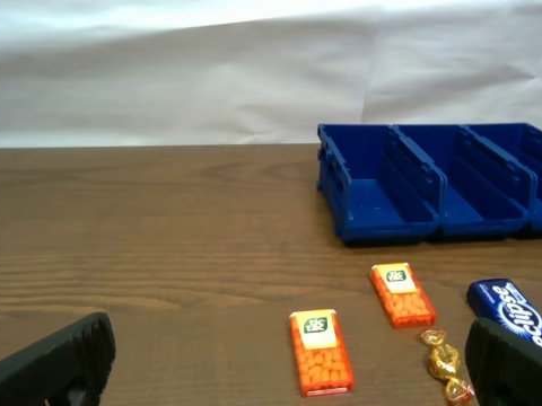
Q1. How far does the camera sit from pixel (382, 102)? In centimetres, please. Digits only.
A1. 58.7

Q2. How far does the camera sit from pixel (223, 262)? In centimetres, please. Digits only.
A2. 37.2

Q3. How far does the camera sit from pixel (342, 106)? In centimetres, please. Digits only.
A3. 58.8

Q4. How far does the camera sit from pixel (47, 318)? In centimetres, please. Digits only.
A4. 31.0

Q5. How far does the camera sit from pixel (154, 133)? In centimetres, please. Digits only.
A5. 60.0

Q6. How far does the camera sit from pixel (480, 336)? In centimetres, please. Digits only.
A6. 8.4

